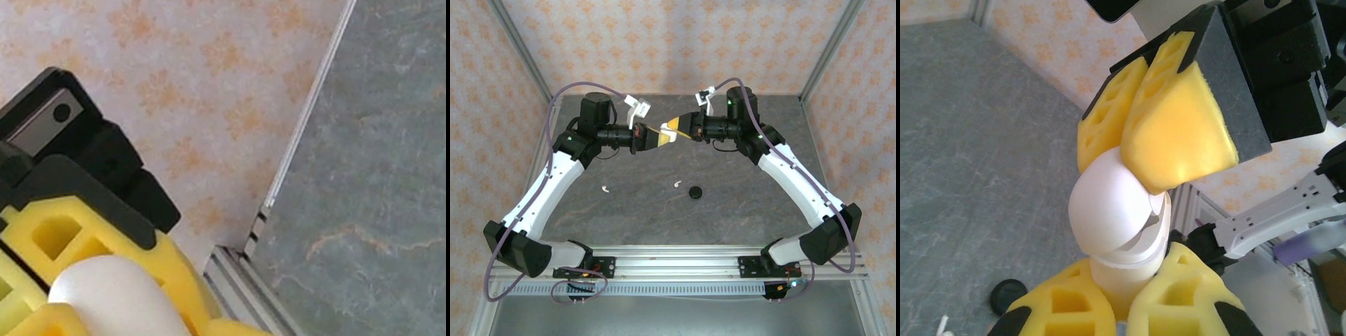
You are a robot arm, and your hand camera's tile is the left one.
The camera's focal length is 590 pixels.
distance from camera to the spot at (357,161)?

It's roughly 62.4 centimetres from the lens.

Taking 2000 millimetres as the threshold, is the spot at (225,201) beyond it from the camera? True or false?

false

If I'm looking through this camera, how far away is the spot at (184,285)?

The camera is 13.0 centimetres from the spot at (184,285).

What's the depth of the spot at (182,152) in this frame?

Close to 76.7 centimetres.

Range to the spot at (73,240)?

That's 13.7 centimetres.

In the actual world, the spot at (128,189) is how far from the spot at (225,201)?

That's roughly 62.8 centimetres.

